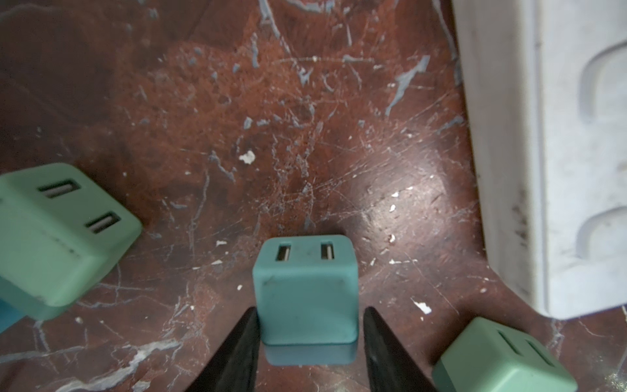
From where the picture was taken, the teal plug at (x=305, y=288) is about 0.082 metres away.
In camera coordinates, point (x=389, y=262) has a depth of 0.107 metres.
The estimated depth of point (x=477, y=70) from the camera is 0.068 metres.
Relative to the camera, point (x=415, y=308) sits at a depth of 0.117 metres.
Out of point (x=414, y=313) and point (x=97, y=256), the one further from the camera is point (x=414, y=313).
